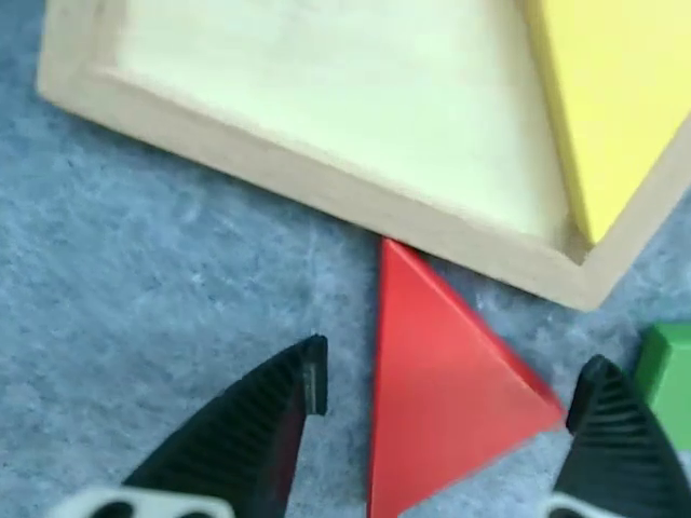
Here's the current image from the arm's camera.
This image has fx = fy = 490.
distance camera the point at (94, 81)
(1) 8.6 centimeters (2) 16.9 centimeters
(1) 8.6 centimeters
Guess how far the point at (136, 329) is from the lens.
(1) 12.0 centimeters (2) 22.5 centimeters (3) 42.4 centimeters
(1) 12.0 centimeters
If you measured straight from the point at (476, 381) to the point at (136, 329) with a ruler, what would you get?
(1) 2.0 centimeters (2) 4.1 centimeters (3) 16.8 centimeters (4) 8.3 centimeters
(4) 8.3 centimeters
